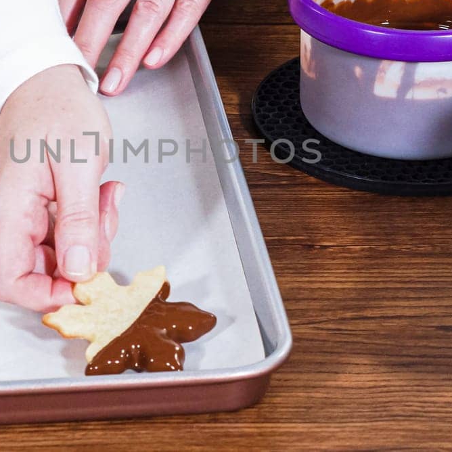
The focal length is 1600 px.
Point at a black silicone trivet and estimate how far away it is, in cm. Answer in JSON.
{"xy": [404, 174], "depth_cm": 102.3}
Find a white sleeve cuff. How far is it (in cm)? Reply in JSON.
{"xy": [26, 71], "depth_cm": 97.1}
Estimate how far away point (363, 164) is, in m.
1.032
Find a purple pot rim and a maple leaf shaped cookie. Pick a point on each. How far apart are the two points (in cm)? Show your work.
Purple pot rim: at (415, 38), depth ~ 96.8 cm
Maple leaf shaped cookie: at (130, 324), depth ~ 88.1 cm
Offset in the image plane ~ 23.6 cm
Depth offset = 96.8 - 88.1 = 8.7 cm
Total distance = sqrt(offset in the image plane**2 + depth offset**2) = sqrt(23.6**2 + 8.7**2) = 25.2 cm
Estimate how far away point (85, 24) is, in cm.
110.4
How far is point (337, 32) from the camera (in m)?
0.987
